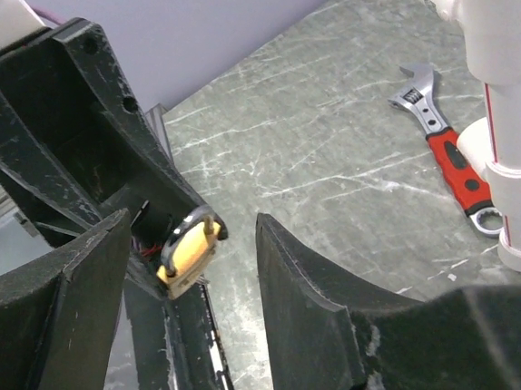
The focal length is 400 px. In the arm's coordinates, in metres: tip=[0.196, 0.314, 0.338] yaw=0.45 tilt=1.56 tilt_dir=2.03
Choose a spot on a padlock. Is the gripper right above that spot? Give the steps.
Padlock: pixel (190, 250)
Spot straight below the gripper: (382, 381)
Offset right in the image ≈ -0.020 m
Offset up in the image ≈ 0.006 m
Image right, in the arm's axes = (cos(yaw), sin(yaw)) = (cos(0.45), sin(0.45)) = (0.900, 0.435)
Image up, in the arm's axes = (-sin(yaw), cos(yaw)) = (-0.435, 0.900)
Move = offset right * image right + offset up * image up = -0.020 * (0.900, 0.435) + 0.006 * (-0.435, 0.900) = (-0.021, -0.003) m
Target = tip + move = (0.196, 0.314) + (-0.021, -0.003) = (0.175, 0.311) m
Length of the move = sqrt((-0.021)^2 + (-0.003)^2) = 0.021 m
Lined up (within 0.02 m)? 0.021 >= 0.02, so no
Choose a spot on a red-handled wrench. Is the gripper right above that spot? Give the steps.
Red-handled wrench: pixel (456, 167)
Spot straight below the gripper: (382, 381)
Offset right in the image ≈ 0.131 m
Offset up in the image ≈ 0.189 m
Image right, in the arm's axes = (cos(yaw), sin(yaw)) = (cos(0.45), sin(0.45)) = (0.900, 0.435)
Image up, in the arm's axes = (-sin(yaw), cos(yaw)) = (-0.435, 0.900)
Move = offset right * image right + offset up * image up = 0.131 * (0.900, 0.435) + 0.189 * (-0.435, 0.900) = (0.036, 0.227) m
Target = tip + move = (0.196, 0.314) + (0.036, 0.227) = (0.232, 0.541) m
Length of the move = sqrt(0.036^2 + 0.227^2) = 0.230 m
Lined up (within 0.02 m)? 0.230 >= 0.02, so no
